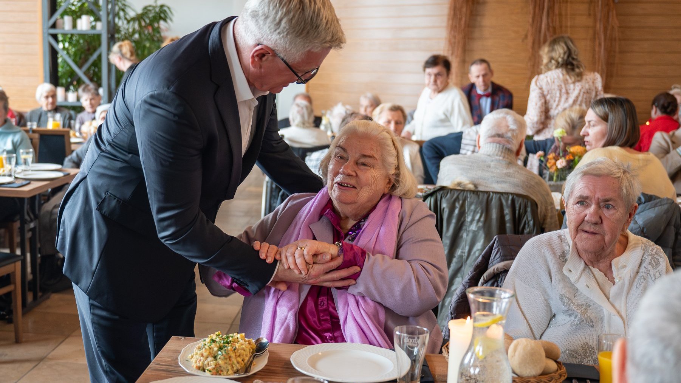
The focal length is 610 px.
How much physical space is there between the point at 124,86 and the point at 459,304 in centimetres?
124

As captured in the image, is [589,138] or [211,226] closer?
[211,226]

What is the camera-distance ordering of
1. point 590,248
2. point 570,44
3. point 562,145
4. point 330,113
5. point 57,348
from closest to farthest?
point 590,248, point 57,348, point 562,145, point 570,44, point 330,113

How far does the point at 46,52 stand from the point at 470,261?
774 cm

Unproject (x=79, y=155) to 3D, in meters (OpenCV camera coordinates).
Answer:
(-2.03, -0.28, 4.71)

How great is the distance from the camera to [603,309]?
1801 millimetres

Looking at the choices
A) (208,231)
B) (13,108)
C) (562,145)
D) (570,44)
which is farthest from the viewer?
(13,108)

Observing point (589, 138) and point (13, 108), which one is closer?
point (589, 138)

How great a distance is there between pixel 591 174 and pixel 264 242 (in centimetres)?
108

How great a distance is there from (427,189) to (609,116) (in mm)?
1092

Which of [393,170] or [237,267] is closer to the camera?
[237,267]

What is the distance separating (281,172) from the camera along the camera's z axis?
216 cm

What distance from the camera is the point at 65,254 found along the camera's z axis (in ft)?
5.62

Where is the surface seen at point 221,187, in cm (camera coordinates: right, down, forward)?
(-33, -1, 169)

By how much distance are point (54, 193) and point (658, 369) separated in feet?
17.0

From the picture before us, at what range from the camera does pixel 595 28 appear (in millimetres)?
7738

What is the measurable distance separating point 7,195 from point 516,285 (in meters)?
3.07

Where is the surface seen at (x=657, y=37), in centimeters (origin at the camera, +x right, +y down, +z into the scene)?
(402, -195, 769)

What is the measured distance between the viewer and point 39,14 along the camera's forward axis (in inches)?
367

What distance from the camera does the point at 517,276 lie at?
1.87m

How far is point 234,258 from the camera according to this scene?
5.20 ft

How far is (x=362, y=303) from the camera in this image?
70.2 inches

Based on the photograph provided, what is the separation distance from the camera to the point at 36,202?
157 inches
